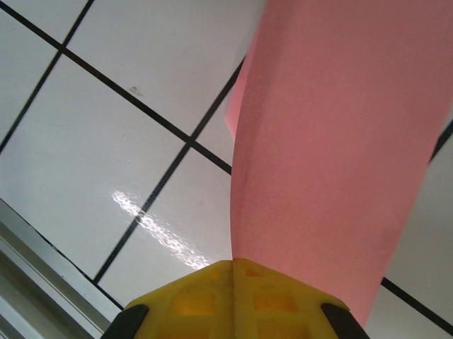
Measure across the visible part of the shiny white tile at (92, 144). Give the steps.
Actual size ≈ 9.6 cm
Opposite edges: (37, 229), (123, 99)
Apparent size = √((123 - 37)² + (229 - 99)²) = 156 px
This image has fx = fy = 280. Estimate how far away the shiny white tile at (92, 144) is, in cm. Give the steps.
Distance = focal length × actual size / apparent size = 280 × 9.6 / 156 = 17.2 cm
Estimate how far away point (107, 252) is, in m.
0.16
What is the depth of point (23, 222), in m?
0.17
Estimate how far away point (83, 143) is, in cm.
16.4
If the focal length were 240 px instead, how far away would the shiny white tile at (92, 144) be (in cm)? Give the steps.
Distance = focal length × actual size / apparent size = 240 × 9.6 / 156 = 14.8 cm
